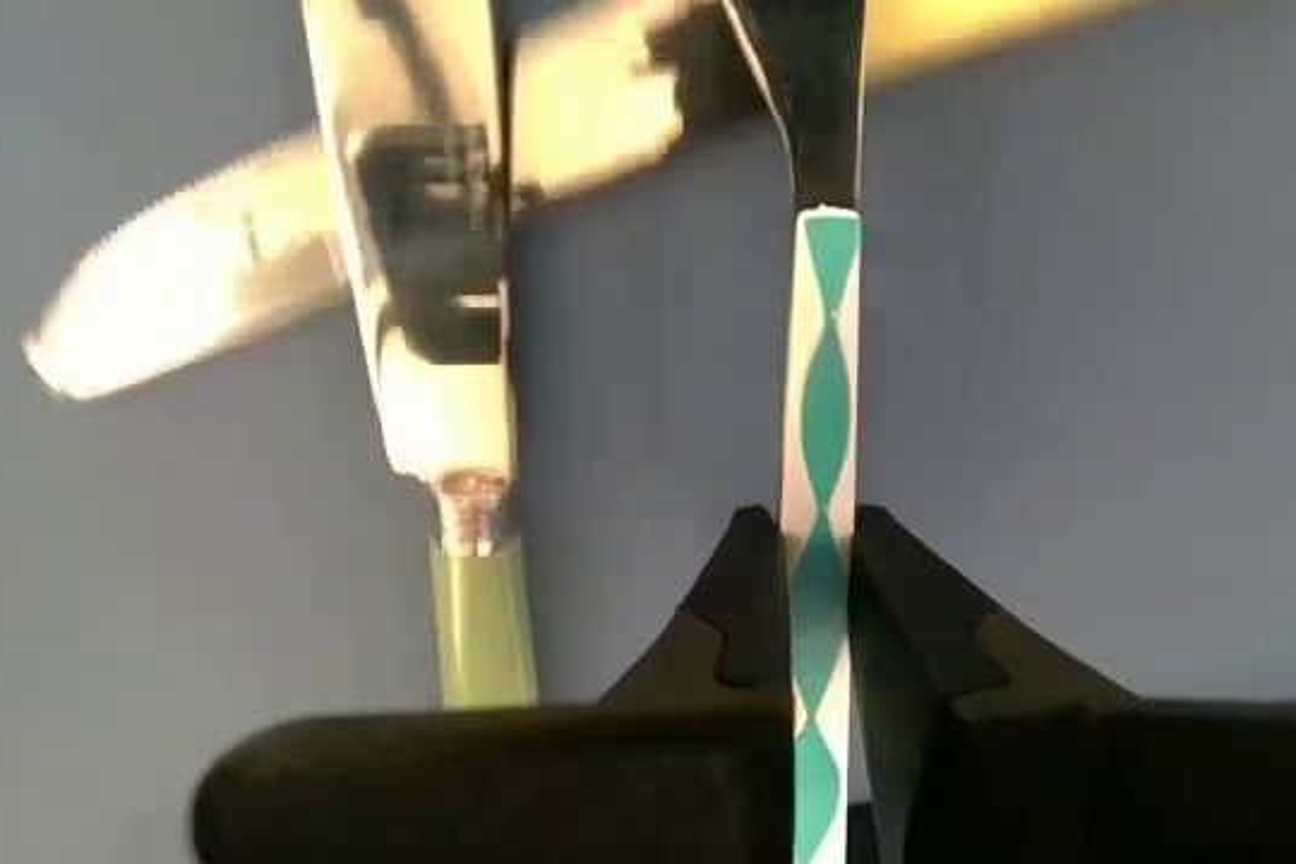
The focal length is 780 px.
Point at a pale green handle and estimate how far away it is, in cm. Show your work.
Location: (478, 579)
Edge pixels: (436, 628), (530, 620)
Apparent span = sqrt((530 - 436)^2 + (628 - 620)^2) = 94 px
True span: about 1.3 cm
Depth = focal length * true span / apparent span = 780 * 1.3 / 94 = 10.8 cm
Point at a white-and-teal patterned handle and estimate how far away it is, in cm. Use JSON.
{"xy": [824, 284], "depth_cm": 8.8}
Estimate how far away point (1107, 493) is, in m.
0.121
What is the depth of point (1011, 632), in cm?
7.0
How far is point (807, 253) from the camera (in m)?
0.087
